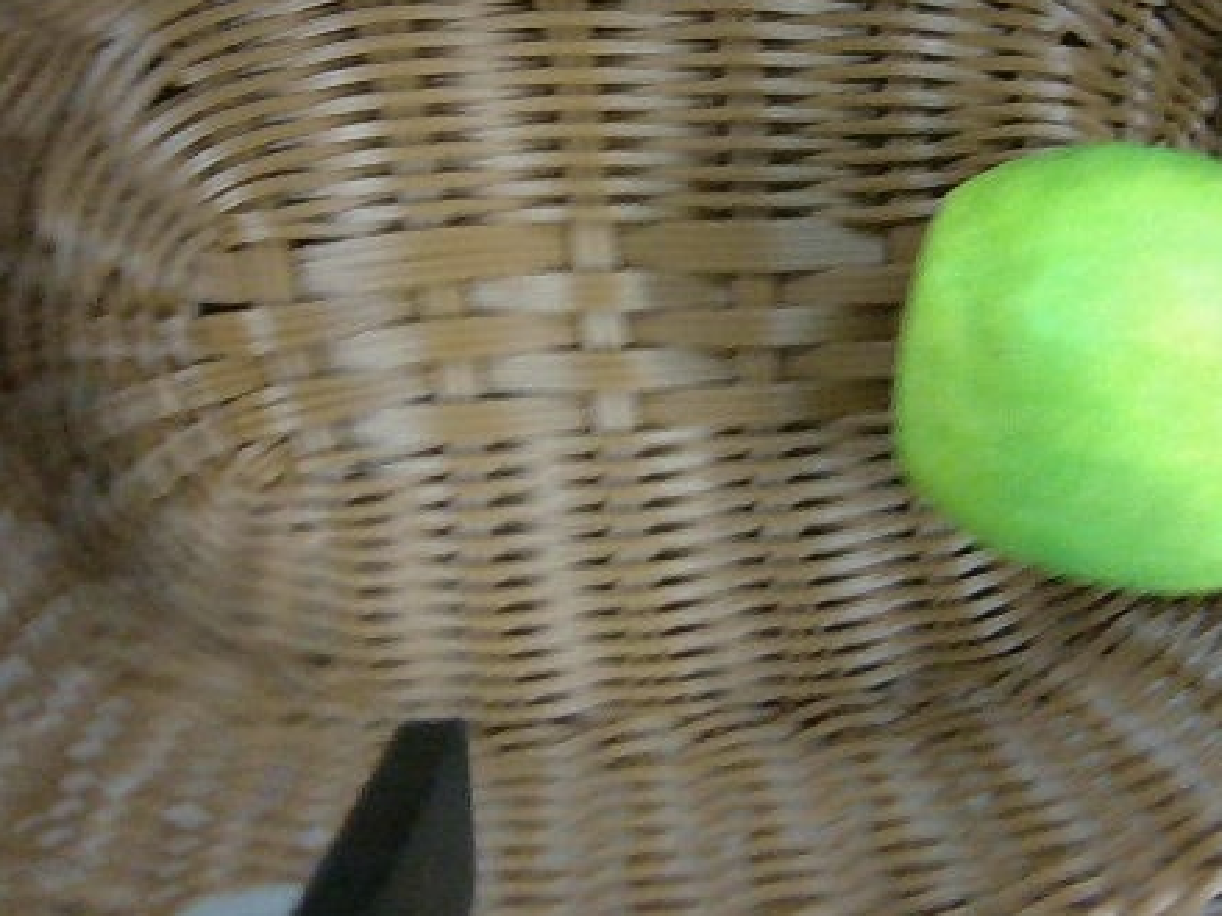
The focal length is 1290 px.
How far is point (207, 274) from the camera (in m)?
0.254
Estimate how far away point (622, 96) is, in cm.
26.3
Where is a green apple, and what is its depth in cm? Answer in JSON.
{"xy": [1117, 338], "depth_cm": 21.0}
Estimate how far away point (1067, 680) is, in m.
0.285
